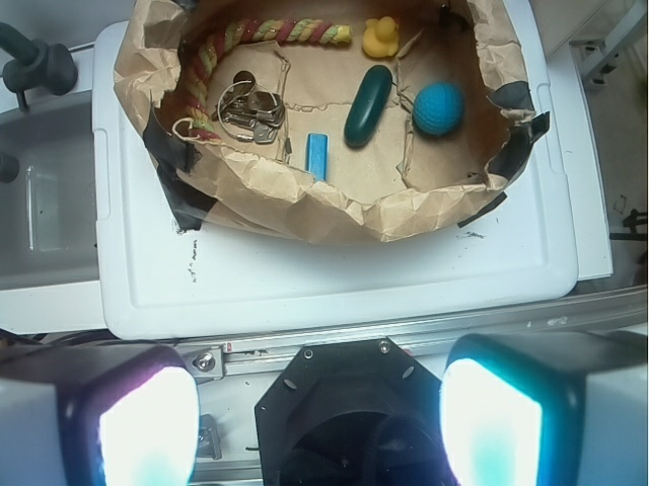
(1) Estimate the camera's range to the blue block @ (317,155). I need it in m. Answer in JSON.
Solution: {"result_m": 0.280}
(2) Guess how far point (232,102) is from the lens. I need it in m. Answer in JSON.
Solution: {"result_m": 0.287}
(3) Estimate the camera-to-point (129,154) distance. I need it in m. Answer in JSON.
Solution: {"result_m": 0.292}
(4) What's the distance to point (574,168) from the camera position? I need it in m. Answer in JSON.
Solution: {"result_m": 0.289}
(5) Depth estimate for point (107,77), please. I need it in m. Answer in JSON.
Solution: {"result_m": 0.295}
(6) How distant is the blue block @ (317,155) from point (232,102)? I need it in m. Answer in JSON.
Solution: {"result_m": 0.089}
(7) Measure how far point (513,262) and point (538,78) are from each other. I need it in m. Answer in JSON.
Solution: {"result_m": 0.173}
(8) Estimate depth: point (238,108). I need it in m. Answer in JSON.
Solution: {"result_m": 0.287}
